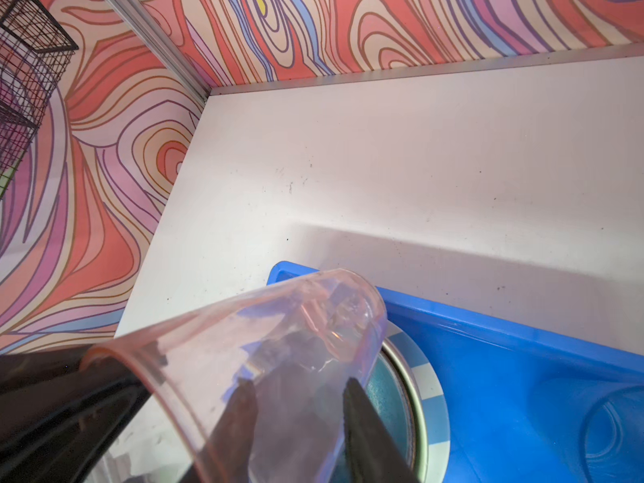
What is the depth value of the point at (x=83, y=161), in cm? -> Maybe 48.4 cm.
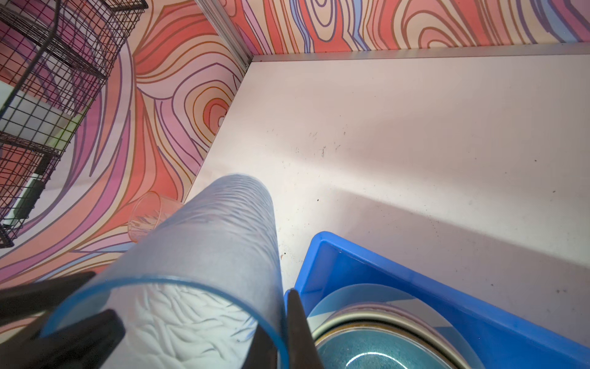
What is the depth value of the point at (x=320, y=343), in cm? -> Maybe 17.0 cm.
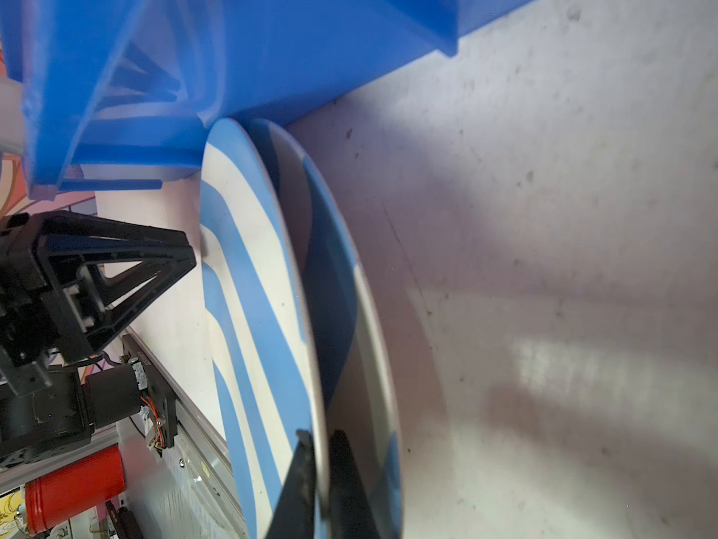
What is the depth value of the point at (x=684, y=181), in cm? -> Maybe 7.3 cm.
